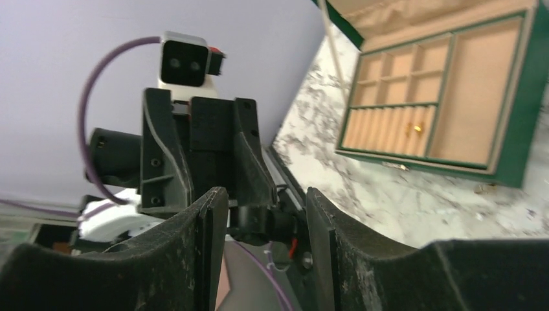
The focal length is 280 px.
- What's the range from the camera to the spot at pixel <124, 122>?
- 25.7 in
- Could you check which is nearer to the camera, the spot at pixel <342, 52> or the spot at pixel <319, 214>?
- The spot at pixel <319, 214>
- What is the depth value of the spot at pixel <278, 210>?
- 24.9 in
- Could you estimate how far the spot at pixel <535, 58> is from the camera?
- 10.5 in
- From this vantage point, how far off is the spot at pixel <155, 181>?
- 8.6 in
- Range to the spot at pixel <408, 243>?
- 14.8 in
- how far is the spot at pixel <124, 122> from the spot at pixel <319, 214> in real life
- 26.4 in
